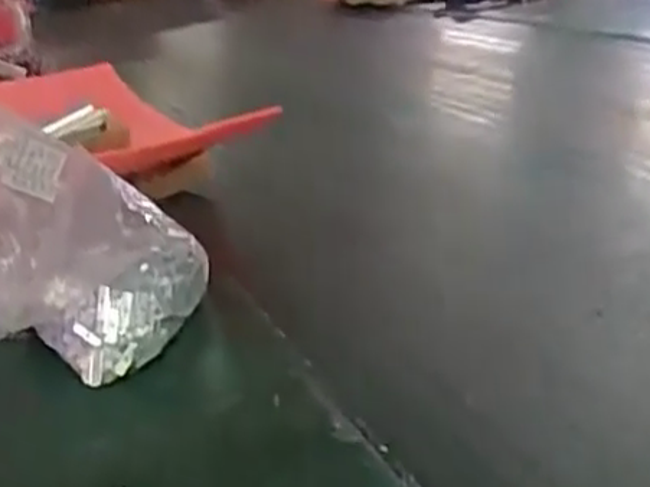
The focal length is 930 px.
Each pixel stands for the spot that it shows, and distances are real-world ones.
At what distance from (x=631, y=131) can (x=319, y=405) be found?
26.82 inches

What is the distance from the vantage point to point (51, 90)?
3.766ft

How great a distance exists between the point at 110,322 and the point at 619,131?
2.347 ft

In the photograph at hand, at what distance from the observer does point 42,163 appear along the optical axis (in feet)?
2.04

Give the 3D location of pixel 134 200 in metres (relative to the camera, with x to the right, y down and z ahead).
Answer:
(-0.132, -0.030, 0.638)

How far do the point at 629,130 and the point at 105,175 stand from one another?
0.68m

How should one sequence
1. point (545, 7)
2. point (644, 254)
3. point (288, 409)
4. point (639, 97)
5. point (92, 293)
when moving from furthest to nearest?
point (545, 7) → point (639, 97) → point (644, 254) → point (92, 293) → point (288, 409)

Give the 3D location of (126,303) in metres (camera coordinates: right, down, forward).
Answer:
(-0.135, 0.041, 0.623)

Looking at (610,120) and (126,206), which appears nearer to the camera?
(126,206)

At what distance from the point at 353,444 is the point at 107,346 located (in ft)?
0.63

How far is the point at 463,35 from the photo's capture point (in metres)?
1.66

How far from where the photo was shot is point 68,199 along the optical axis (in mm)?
657

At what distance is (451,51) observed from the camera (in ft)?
4.58

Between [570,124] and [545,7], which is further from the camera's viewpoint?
[545,7]

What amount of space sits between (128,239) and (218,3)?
1.92 metres

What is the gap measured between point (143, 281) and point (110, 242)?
0.140 feet

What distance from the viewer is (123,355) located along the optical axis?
616mm

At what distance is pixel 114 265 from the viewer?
2.112ft

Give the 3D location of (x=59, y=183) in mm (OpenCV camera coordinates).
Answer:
(-190, -43, 658)

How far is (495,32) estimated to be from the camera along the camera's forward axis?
157.5 centimetres

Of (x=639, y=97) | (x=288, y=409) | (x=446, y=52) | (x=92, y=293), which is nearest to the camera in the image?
(x=288, y=409)

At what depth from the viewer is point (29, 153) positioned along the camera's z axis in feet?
2.05

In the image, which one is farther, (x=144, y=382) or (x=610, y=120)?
(x=610, y=120)
